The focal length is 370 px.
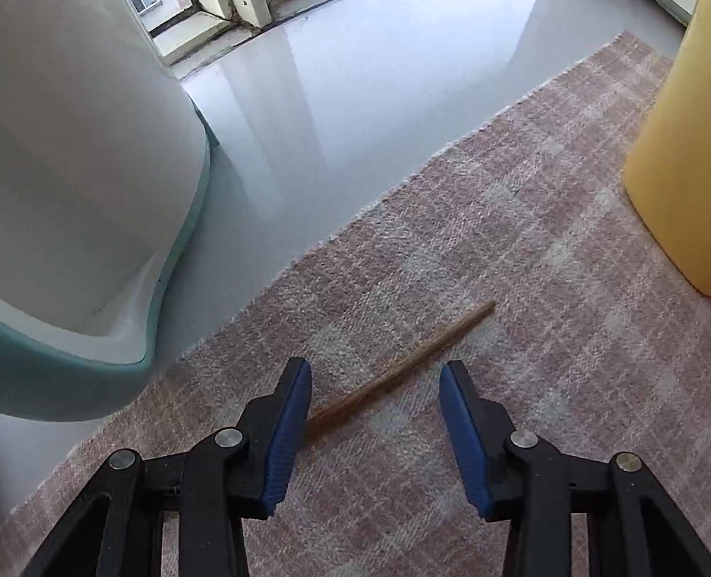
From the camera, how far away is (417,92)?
18.0 centimetres

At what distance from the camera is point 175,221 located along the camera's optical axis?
0.14m

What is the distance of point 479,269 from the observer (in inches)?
5.40

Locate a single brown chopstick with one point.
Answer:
(405,365)

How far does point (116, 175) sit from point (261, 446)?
9.9 cm

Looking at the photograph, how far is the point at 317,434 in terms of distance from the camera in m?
0.12

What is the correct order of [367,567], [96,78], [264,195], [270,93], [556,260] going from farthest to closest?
1. [270,93]
2. [264,195]
3. [556,260]
4. [367,567]
5. [96,78]

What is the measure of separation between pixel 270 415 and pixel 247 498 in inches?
1.10

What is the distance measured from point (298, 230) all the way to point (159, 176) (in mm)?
65

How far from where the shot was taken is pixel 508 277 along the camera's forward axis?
0.13 metres

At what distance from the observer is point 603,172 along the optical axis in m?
0.14

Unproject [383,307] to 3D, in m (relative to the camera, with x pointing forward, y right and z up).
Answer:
(0.137, 0.010, -0.007)

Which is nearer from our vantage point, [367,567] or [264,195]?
[367,567]

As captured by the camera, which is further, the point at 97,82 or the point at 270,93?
the point at 270,93

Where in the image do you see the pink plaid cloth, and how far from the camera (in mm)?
(548, 376), 119 mm

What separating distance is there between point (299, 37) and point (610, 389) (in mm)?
283

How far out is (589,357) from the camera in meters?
0.12

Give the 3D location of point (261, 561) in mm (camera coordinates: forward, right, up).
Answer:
(108, -37, -105)

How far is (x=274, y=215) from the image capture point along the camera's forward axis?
0.531 ft
